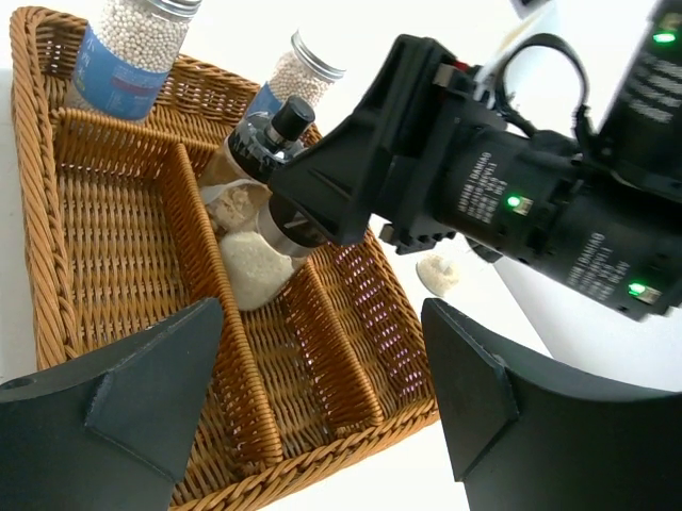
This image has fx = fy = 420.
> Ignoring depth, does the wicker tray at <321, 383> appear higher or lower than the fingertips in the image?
The wicker tray at <321, 383> is lower in the image.
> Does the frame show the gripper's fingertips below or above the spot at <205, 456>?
In the frame, the gripper's fingertips are above the spot at <205, 456>.
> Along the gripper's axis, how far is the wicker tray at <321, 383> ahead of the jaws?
Something like 2.1 in.
